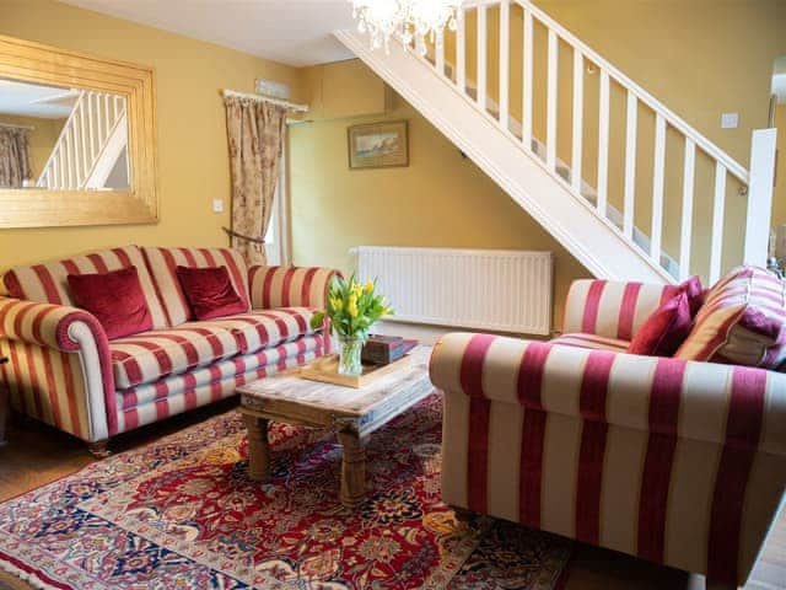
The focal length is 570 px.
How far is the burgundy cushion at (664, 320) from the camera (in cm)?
201.2
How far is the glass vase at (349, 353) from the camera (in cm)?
250.6
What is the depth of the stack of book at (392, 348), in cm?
275.6
